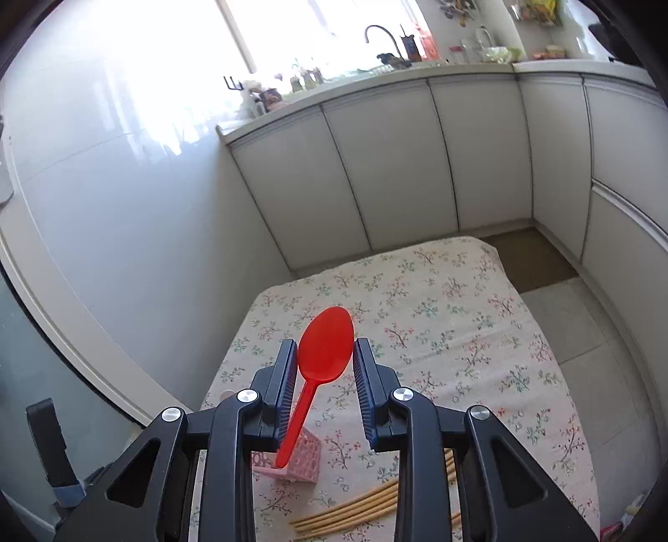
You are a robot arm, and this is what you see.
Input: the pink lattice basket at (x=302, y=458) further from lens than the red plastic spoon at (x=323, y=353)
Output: Yes.
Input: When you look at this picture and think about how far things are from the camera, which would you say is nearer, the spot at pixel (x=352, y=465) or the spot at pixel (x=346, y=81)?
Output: The spot at pixel (x=352, y=465).
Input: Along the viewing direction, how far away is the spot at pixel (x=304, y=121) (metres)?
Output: 0.810 m.
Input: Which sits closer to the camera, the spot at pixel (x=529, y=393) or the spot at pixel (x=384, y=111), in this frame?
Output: The spot at pixel (x=529, y=393).
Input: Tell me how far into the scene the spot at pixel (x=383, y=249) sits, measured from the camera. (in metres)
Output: 1.106 m.
